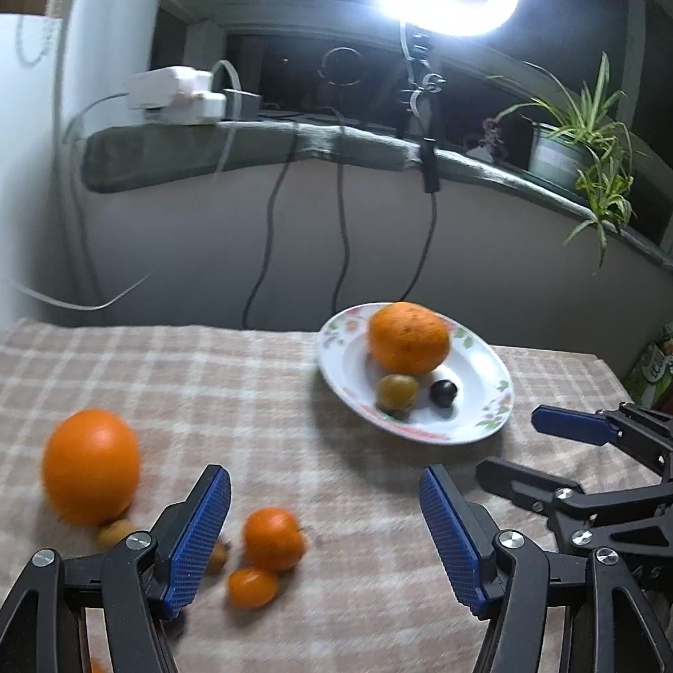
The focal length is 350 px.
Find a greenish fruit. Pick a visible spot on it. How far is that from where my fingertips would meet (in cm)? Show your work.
Where the fingertips would meet: pixel (324, 471), depth ≈ 13.1 cm
Greenish fruit: pixel (396, 389), depth ≈ 26.4 cm
Forward = object depth - fingertip depth = 26.4 - 13.1 = 13.3 cm
Right of the fingertips ≈ 5.5 cm
Down from the fingertips ≈ -2.7 cm
Straight-line distance = √(forward² + right² + down²) = √(13.3² + 5.5² + (-2.7)²) = 14.6 cm
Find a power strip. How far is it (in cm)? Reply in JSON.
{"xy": [175, 96], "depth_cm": 26.0}
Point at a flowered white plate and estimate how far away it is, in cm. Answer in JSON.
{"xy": [486, 376], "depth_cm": 30.5}
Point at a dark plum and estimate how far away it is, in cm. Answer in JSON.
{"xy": [444, 393], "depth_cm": 28.3}
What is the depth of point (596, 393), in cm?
35.5
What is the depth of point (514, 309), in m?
0.511
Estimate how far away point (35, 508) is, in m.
0.167
